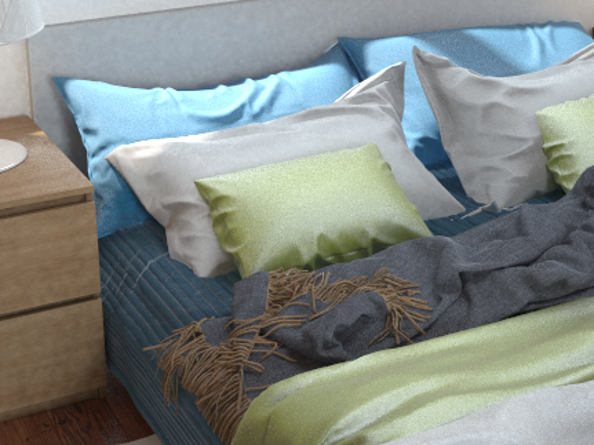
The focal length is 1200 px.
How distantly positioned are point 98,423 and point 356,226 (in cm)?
71

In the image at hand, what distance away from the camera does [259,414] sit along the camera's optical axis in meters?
2.12

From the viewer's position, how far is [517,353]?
2209 mm

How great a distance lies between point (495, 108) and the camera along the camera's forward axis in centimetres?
313

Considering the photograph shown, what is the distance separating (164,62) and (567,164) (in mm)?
1099

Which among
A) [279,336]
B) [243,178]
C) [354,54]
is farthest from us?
[354,54]

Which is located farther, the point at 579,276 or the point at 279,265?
the point at 279,265

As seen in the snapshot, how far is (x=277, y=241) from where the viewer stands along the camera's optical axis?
265cm

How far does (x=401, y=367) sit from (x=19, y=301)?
94 cm

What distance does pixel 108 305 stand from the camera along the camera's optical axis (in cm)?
283

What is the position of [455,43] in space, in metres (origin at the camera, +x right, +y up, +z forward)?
(0.46, 0.52, 3.49)

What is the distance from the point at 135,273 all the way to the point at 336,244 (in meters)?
0.48

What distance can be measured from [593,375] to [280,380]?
0.56m

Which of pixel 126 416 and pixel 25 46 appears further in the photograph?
pixel 25 46

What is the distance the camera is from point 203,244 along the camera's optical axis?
2.76m

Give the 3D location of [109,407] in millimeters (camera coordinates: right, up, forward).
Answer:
(-424, -407, 2824)

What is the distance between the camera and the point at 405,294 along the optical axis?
2436 mm

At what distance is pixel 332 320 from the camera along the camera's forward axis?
7.58ft

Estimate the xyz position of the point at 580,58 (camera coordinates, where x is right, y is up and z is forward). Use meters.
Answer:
(0.81, 0.47, 3.44)

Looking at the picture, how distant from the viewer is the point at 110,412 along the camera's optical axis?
2.80 metres

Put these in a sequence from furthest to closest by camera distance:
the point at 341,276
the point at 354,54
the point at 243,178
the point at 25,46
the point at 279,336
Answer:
the point at 354,54, the point at 25,46, the point at 243,178, the point at 341,276, the point at 279,336

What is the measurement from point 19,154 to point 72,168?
162 mm

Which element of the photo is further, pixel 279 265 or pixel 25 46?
pixel 25 46
